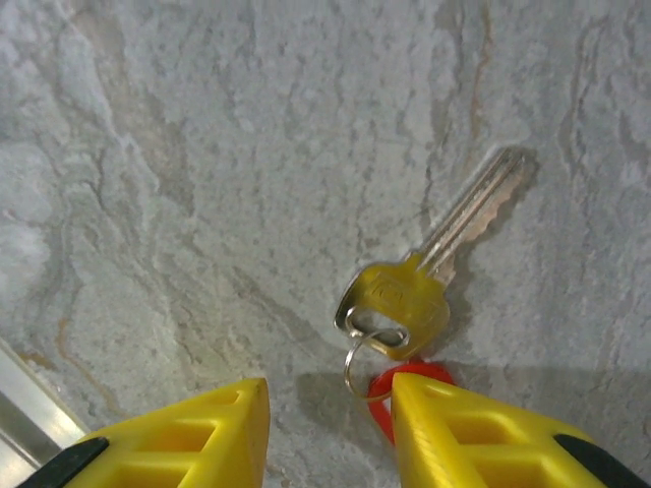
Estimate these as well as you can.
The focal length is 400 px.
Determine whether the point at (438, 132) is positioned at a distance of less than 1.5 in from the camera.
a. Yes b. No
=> b
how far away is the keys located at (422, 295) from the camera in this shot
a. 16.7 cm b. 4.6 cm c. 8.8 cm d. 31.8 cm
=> c
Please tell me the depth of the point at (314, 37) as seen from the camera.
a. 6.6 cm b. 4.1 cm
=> a
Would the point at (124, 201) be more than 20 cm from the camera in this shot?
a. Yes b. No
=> b
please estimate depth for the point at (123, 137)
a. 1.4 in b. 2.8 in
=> b
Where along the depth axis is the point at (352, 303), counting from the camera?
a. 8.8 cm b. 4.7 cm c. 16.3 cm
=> a
